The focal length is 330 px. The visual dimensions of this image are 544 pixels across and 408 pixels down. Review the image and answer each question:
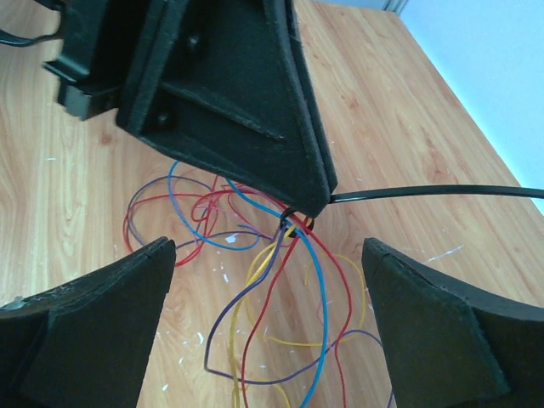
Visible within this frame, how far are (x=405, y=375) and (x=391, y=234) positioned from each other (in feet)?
1.021

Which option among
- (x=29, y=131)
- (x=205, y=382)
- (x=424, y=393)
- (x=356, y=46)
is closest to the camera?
(x=424, y=393)

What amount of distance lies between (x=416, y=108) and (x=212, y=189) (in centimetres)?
39.2

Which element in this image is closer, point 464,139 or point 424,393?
point 424,393

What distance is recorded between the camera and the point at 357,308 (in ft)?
1.089

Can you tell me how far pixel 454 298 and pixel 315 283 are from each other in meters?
0.263

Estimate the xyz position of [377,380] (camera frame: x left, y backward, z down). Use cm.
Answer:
(-9.9, -30.0, 16.4)

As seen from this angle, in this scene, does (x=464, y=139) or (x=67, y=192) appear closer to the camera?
(x=67, y=192)

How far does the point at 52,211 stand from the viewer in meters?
0.299

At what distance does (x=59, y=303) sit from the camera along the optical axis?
74 mm

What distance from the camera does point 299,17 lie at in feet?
1.974

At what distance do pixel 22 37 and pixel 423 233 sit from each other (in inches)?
21.48

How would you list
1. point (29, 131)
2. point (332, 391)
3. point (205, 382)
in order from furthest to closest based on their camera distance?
point (29, 131) → point (332, 391) → point (205, 382)

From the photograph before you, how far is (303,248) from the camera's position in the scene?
35.1 centimetres

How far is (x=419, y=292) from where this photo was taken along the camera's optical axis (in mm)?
92

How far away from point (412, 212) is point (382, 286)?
33.7 cm

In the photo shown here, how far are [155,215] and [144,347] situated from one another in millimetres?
225

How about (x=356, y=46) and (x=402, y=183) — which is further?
(x=356, y=46)

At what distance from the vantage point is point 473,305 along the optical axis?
2.80 inches

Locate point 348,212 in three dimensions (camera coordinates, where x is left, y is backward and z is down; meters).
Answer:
(-0.093, -0.393, 0.013)

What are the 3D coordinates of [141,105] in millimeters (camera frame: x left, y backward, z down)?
(43, -111, -32)

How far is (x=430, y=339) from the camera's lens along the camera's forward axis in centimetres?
8.6

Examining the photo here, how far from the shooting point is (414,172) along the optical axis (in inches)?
18.26
